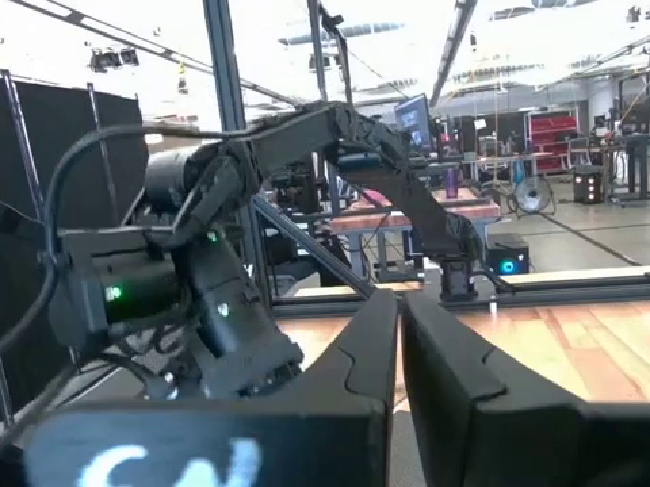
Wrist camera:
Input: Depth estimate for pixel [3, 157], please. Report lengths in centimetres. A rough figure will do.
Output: 181 cm, roughly.
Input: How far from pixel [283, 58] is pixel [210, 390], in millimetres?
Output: Roughly 3887 mm.
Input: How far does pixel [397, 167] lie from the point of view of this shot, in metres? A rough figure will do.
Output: About 0.49 m from the camera.
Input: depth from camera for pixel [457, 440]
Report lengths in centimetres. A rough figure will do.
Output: Depth: 6 cm.
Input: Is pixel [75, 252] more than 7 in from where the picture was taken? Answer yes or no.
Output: Yes
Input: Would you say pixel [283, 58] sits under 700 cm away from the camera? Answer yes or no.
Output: Yes
